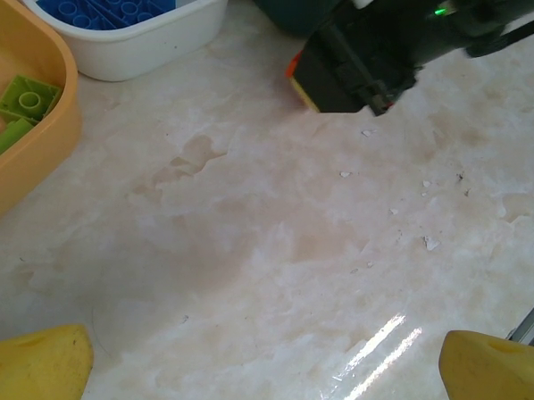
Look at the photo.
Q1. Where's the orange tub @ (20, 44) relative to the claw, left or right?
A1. left

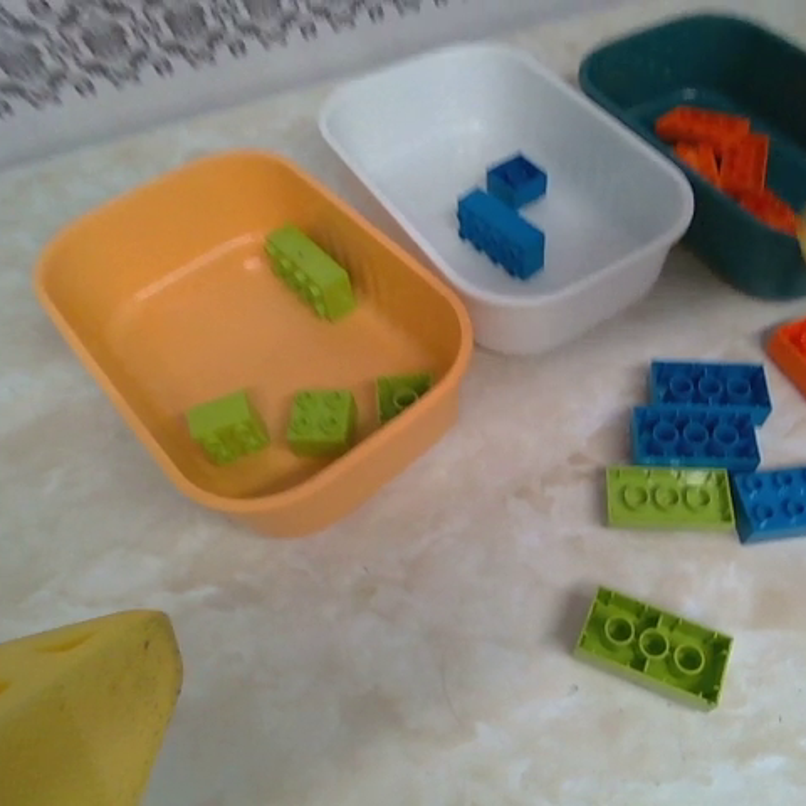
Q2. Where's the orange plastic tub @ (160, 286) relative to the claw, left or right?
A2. left

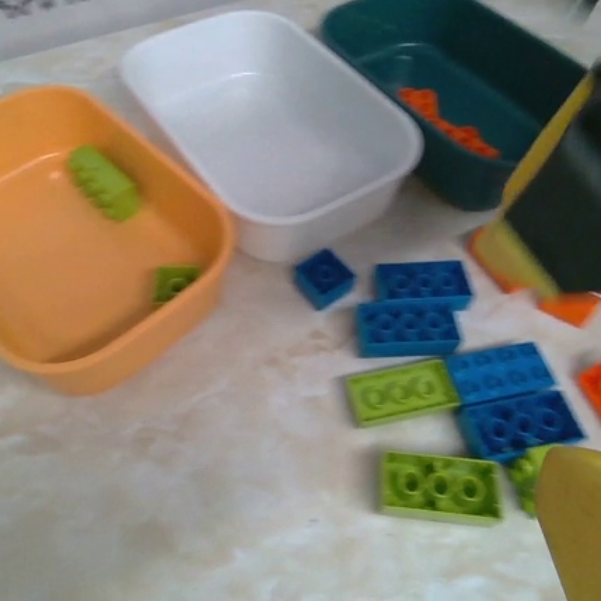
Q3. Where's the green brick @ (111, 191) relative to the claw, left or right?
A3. left

